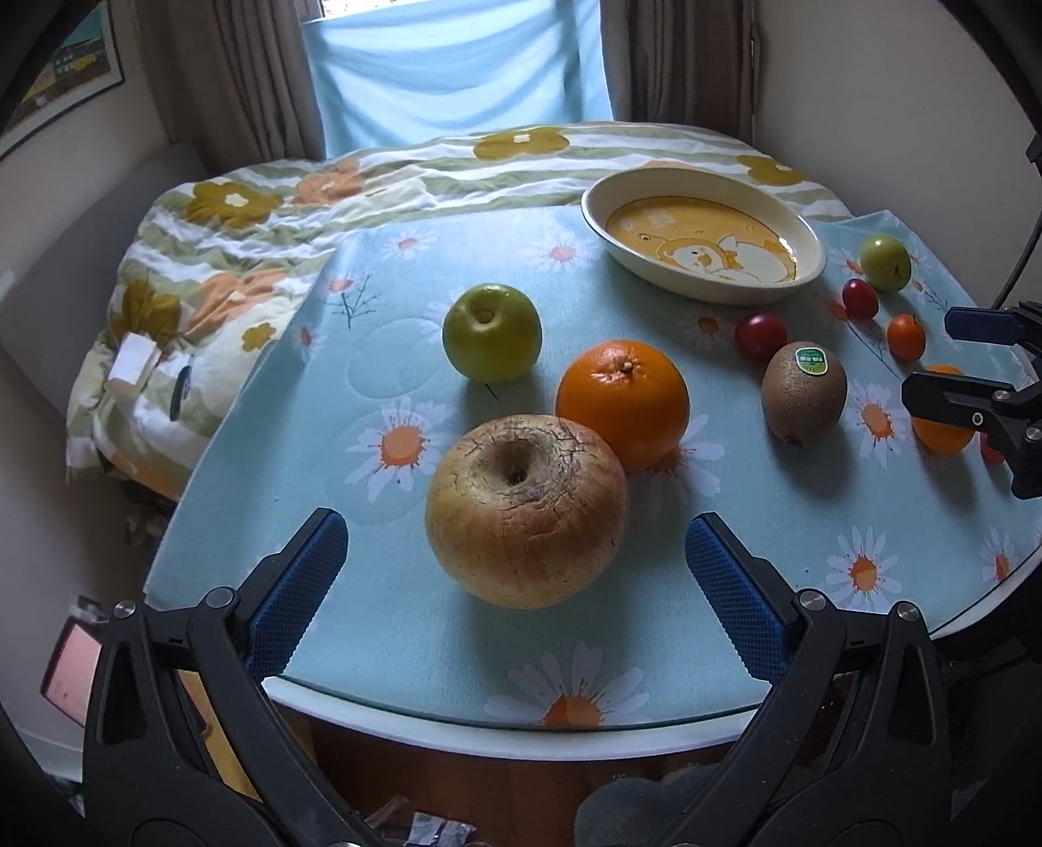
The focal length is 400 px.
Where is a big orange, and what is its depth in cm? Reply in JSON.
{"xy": [622, 402], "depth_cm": 15.4}
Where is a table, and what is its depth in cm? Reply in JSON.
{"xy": [404, 626], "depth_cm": 14.8}
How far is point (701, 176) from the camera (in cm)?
31.7
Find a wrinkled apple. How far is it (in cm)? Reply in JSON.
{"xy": [526, 510], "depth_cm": 11.4}
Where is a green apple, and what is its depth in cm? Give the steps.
Pixel: (492, 331)
Edges: (441, 334), (542, 334)
Span in pixels = 542 - 441 = 101 px
Actual span ≈ 5.2 cm
Distance = focal length · actual span / span in pixels = 400 · 5.2 / 101 = 20.6 cm
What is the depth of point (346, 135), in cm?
123.7
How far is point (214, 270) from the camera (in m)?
0.722
